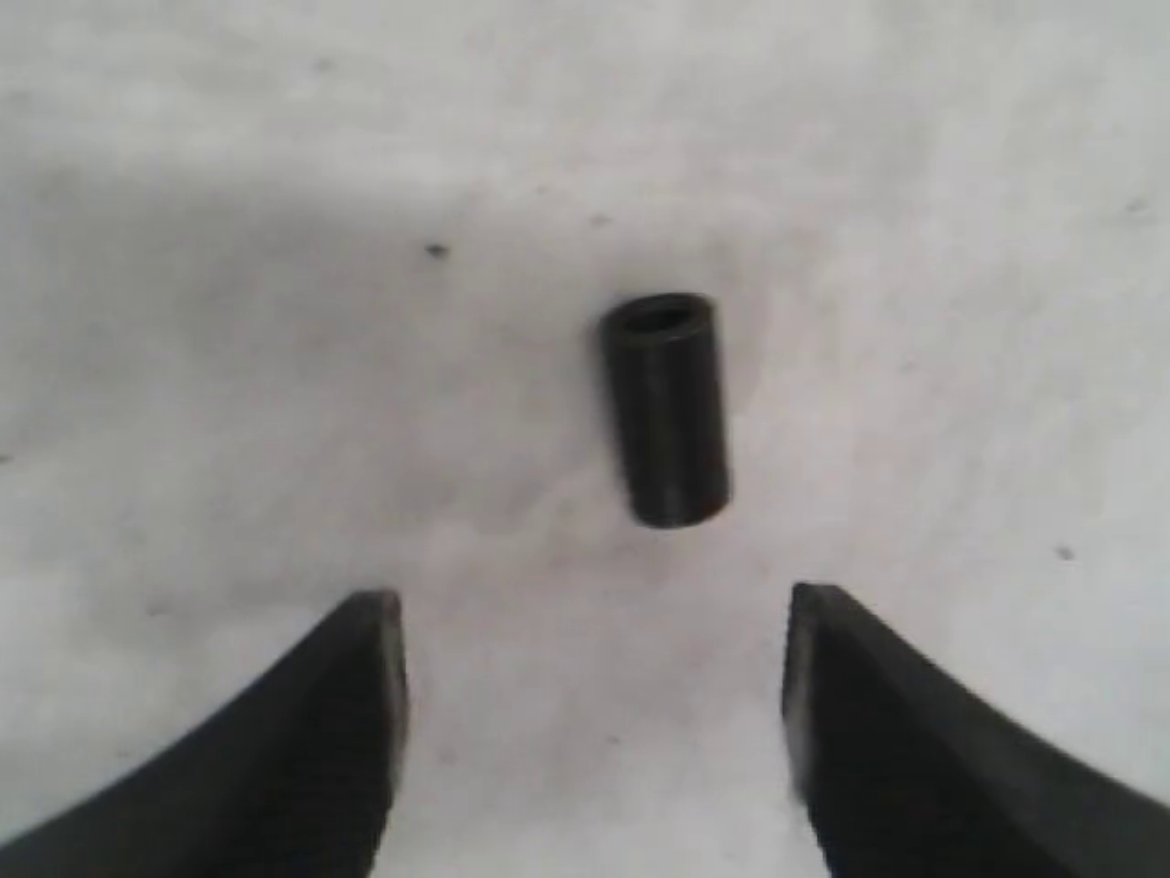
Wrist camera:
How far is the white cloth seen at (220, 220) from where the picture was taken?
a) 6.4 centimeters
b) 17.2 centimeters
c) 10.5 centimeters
c) 10.5 centimeters

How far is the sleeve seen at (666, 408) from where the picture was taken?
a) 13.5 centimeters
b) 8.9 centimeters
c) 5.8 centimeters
a) 13.5 centimeters

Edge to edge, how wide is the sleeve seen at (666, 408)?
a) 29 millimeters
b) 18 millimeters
b) 18 millimeters

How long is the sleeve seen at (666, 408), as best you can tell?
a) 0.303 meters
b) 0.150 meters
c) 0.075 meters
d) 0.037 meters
d) 0.037 meters

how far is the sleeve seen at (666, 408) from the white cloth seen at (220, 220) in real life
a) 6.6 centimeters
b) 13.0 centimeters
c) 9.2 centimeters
a) 6.6 centimeters

